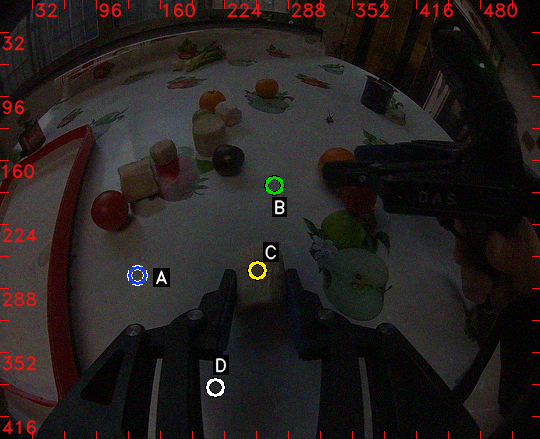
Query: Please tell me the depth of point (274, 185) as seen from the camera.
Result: 18 cm
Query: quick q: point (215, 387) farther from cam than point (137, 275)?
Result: no
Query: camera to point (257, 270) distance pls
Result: 11 cm
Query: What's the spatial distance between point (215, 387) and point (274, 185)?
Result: 16 cm
